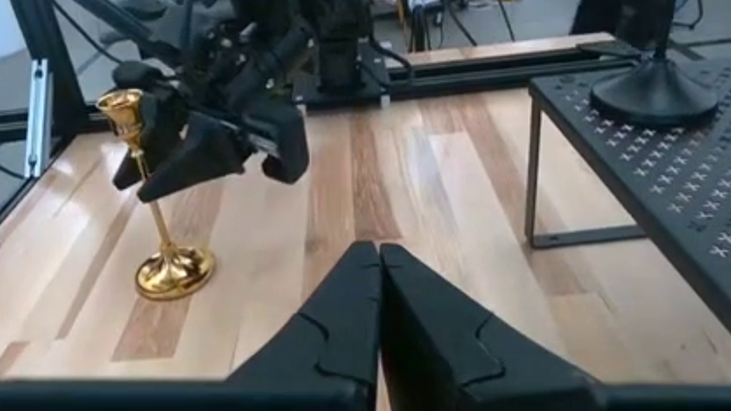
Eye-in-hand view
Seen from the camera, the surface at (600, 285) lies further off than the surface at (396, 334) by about 13.1 inches.
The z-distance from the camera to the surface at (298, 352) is 2.6 inches.
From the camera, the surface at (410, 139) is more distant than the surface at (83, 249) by 5.2 inches.
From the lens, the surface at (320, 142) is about 24.9 inches away.
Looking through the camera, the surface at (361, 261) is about 3.7 inches away.
